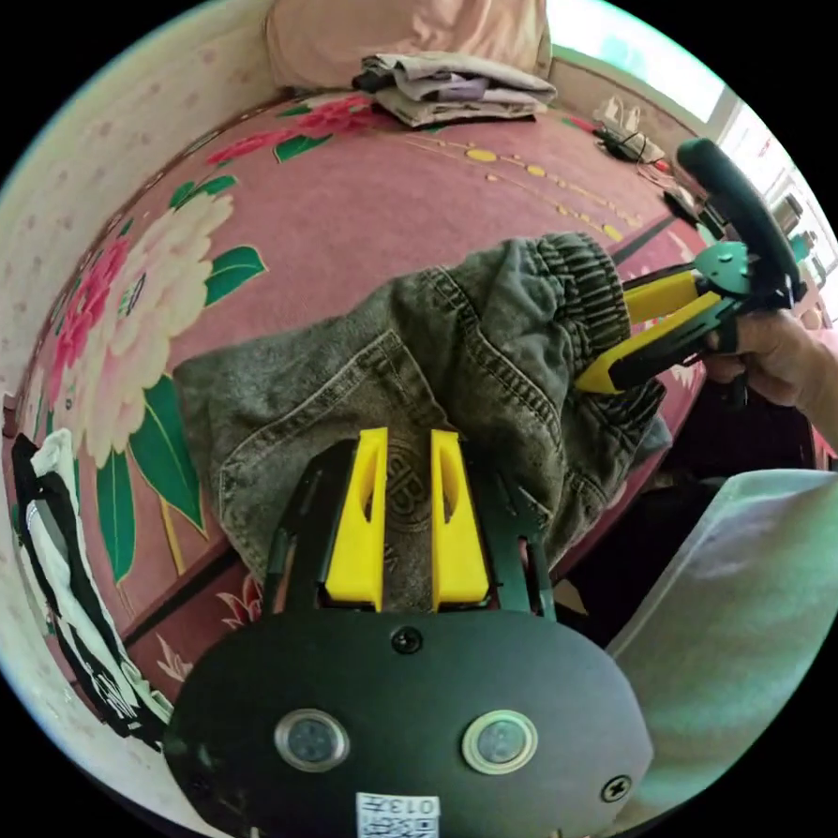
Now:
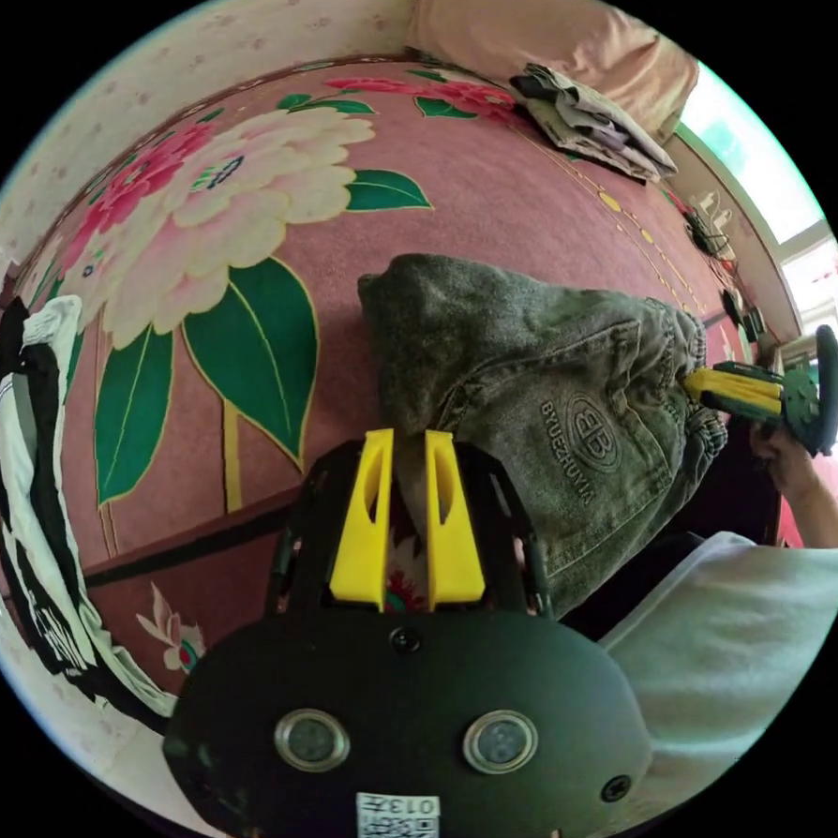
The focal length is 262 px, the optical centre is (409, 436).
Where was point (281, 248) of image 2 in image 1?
[168, 363]
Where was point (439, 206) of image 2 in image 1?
[273, 265]
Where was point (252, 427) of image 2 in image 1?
[177, 513]
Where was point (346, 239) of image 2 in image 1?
[204, 338]
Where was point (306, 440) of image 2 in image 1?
[204, 517]
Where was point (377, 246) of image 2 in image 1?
[224, 333]
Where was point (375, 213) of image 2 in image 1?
[223, 300]
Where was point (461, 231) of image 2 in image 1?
[290, 281]
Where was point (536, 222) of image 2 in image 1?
[374, 226]
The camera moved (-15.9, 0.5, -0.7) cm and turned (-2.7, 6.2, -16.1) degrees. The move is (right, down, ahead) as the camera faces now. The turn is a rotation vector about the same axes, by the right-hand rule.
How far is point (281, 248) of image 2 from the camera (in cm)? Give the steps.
Same point in image 1: (168, 363)
Lens distortion: too large to triangulate
Estimated depth: about 20.6 cm
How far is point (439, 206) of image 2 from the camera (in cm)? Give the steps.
Same point in image 1: (273, 265)
Lens distortion: too large to triangulate
Estimated depth: about 23.2 cm
